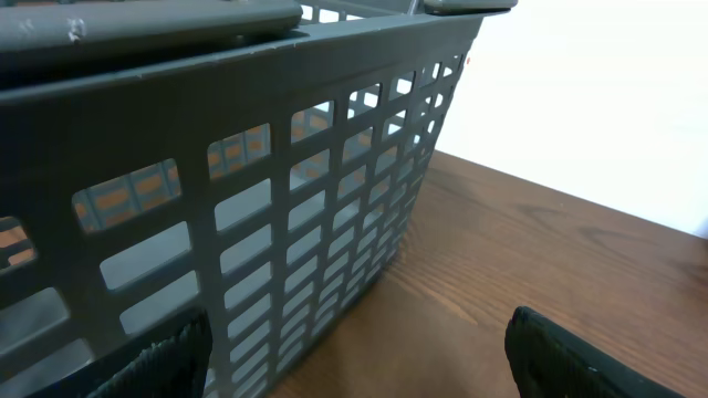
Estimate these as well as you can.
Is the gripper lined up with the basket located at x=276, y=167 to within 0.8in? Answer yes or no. no
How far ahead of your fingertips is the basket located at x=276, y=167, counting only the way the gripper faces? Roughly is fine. 2in
